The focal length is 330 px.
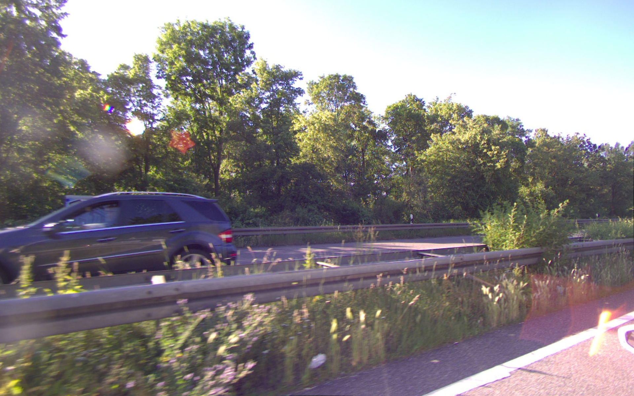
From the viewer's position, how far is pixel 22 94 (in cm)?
1338

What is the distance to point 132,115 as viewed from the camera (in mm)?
27283

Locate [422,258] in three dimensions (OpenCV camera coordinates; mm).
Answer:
(1422, 772, 4499)

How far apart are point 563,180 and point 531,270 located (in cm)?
4702

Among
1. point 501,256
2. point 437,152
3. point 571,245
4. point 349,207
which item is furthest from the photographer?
point 437,152

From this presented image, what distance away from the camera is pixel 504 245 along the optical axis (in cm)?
596

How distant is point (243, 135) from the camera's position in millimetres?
22138

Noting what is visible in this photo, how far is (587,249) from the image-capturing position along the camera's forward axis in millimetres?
7312

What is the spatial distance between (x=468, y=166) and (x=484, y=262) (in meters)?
25.4

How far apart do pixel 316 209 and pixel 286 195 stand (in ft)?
6.68

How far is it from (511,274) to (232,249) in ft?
15.9

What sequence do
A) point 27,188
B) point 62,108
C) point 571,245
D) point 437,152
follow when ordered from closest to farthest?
point 571,245
point 27,188
point 62,108
point 437,152

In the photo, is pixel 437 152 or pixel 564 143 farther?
pixel 564 143

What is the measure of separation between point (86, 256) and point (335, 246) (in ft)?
28.5

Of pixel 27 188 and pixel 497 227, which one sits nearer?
pixel 497 227

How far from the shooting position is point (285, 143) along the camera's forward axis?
73.8ft

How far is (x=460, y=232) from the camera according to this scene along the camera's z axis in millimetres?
20004

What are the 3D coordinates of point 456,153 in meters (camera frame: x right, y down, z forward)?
(12.15, -3.98, 28.78)

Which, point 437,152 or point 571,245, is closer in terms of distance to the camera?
point 571,245

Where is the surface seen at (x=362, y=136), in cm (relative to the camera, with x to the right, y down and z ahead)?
(658, -947, 4998)

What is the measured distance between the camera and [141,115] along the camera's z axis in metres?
24.0

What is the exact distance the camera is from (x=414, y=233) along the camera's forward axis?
18.2 m

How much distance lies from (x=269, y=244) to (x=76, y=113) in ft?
54.7
